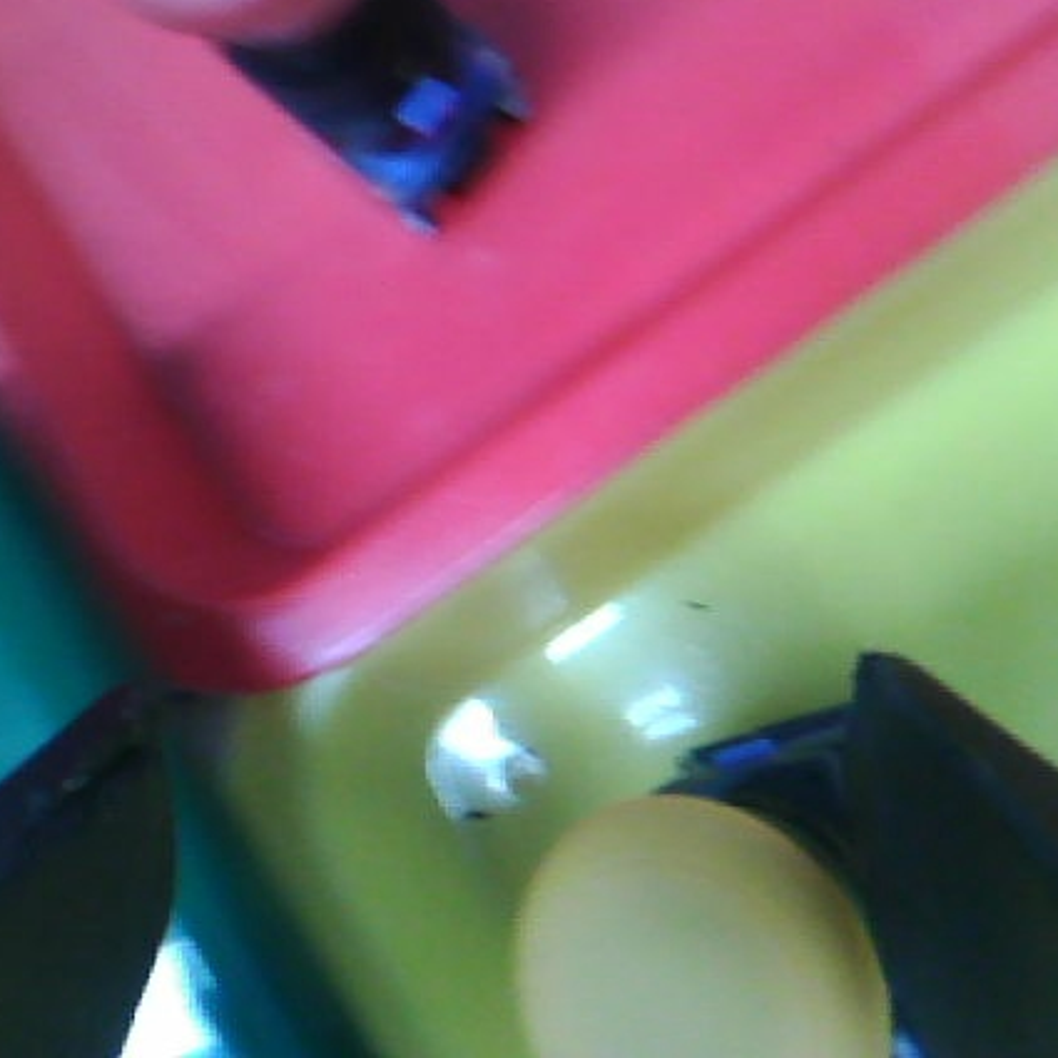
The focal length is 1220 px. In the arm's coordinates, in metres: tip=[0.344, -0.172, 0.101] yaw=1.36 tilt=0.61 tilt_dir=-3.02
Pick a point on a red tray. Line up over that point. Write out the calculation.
Red tray: pixel (297, 409)
Spot straight below the gripper: (643, 737)
Offset right in the picture ≈ -0.060 m
Offset up in the picture ≈ 0.059 m
Picture right, in the arm's axes = (cos(yaw), sin(yaw)) = (cos(1.36), sin(1.36)) = (0.209, 0.978)
Picture up, in the arm's axes = (-sin(yaw), cos(yaw)) = (-0.978, 0.209)
Move = offset right * picture right + offset up * picture up = -0.060 * (0.209, 0.978) + 0.059 * (-0.978, 0.209) = (-0.070, -0.046) m
New position = tip + move = (0.344, -0.172) + (-0.070, -0.046) = (0.274, -0.218) m
Distance to move = sqrt((-0.070)^2 + (-0.046)^2) = 0.084 m
Lined up before moving (within 0.02 m)? 0.084 >= 0.02, so no
